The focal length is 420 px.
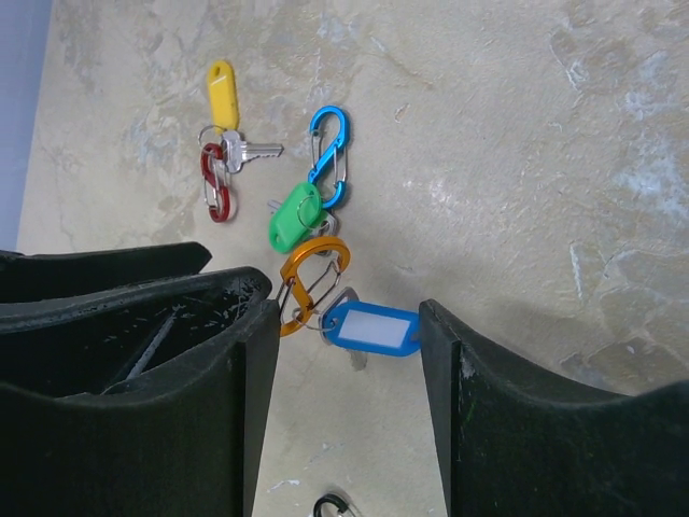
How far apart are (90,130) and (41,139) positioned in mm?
117

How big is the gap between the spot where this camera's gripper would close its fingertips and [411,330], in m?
0.037

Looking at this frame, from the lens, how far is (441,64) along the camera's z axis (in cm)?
18.2

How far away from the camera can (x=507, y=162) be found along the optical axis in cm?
16.8

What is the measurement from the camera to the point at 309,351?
9.21 inches

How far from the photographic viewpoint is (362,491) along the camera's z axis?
217mm

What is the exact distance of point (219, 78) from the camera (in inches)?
10.41

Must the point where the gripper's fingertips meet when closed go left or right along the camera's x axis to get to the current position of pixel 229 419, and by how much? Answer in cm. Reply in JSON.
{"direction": "left", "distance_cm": 2.5}

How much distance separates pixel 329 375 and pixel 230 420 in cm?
13.8

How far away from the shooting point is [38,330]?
115 mm

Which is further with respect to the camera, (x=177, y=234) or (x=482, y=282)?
(x=177, y=234)

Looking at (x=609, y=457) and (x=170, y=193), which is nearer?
(x=609, y=457)

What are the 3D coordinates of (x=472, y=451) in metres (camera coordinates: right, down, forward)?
(0.025, 0.038, 0.086)

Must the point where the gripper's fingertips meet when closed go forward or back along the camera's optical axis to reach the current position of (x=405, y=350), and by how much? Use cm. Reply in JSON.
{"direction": "forward", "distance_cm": 2.7}

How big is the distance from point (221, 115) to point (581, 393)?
256 millimetres

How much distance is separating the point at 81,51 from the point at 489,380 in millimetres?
459

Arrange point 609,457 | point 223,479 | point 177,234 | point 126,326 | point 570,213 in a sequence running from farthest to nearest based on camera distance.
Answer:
point 177,234
point 570,213
point 126,326
point 223,479
point 609,457

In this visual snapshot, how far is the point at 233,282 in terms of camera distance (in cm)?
14.9

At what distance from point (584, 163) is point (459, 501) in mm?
122

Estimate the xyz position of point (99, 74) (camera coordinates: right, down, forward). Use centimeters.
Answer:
(-21.8, -16.4, 36.1)

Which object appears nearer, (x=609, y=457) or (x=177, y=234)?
(x=609, y=457)

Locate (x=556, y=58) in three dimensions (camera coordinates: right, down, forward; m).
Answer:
(0.076, -0.077, 0.156)

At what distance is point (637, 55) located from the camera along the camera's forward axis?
14.1cm

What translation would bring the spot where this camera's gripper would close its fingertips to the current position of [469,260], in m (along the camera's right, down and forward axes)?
(0.051, -0.018, 0.029)

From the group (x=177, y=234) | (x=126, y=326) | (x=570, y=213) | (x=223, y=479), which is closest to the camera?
(x=223, y=479)

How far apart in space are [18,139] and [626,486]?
613mm

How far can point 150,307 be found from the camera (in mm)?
132
